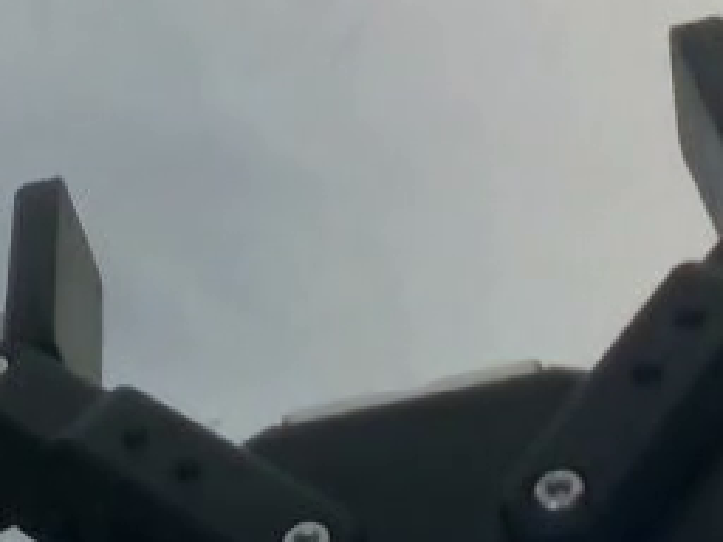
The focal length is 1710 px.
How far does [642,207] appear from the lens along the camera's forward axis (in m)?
0.537

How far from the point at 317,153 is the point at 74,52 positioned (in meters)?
0.079

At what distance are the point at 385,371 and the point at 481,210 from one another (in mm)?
74

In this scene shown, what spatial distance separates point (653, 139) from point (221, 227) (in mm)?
132

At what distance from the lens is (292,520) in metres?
0.138

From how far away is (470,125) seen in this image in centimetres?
51.7

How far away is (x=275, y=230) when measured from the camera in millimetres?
543

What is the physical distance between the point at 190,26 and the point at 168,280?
9.7 centimetres

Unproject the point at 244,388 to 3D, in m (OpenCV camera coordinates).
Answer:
(-0.040, 0.040, 0.590)

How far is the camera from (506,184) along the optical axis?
531 millimetres

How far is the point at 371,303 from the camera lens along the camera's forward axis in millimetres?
563

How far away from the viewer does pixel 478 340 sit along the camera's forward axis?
0.573m

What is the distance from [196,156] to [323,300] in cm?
7.0

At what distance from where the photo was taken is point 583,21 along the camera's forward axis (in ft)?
1.620

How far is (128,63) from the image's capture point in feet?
1.647

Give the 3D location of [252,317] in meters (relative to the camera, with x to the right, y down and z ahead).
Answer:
(-0.036, 0.015, 0.568)

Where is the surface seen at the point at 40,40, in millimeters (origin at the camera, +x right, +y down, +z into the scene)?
(-93, -67, 497)

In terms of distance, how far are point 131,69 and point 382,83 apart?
0.073m
